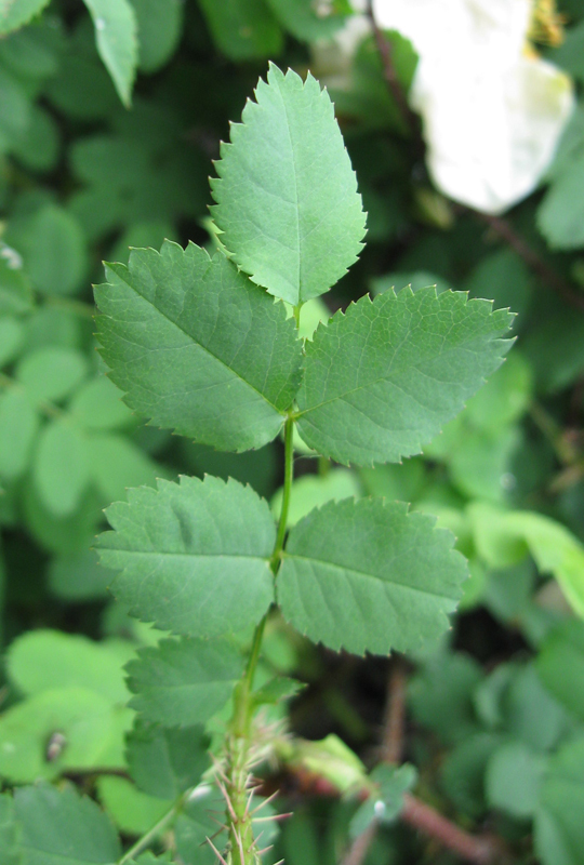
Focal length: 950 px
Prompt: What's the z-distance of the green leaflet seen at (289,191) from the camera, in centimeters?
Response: The depth is 13.7 cm.

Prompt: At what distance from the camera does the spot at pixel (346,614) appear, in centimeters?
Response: Approximately 14.3 cm.

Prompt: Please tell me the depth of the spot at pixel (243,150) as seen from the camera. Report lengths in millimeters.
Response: Roughly 133 mm from the viewpoint.

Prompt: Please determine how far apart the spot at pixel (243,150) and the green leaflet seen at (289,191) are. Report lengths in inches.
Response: The distance is about 0.3 in.

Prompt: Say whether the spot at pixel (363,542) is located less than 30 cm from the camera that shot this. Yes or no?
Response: Yes.

